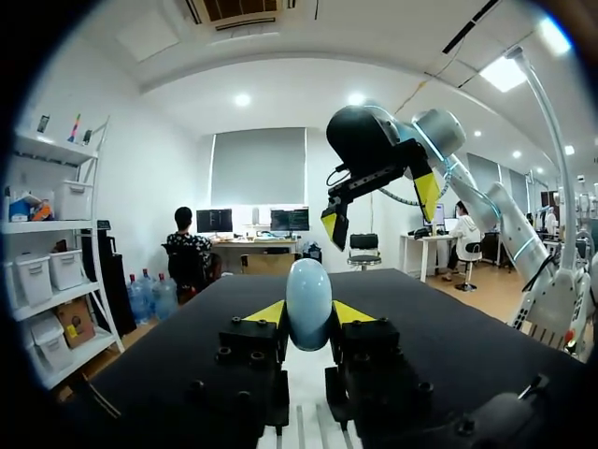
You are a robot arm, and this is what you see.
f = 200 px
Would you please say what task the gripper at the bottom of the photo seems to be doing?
Holding a pale blue, egg-shaped object

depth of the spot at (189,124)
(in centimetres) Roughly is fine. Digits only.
226

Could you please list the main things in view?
There is a robot arm, a gripper holding a pale blue rounded object, a black table surface, a white shelf with bins, large water bottles, desks with monitors, chairs and seated people.

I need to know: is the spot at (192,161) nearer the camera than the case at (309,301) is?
No

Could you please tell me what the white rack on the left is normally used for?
Storing and organising items

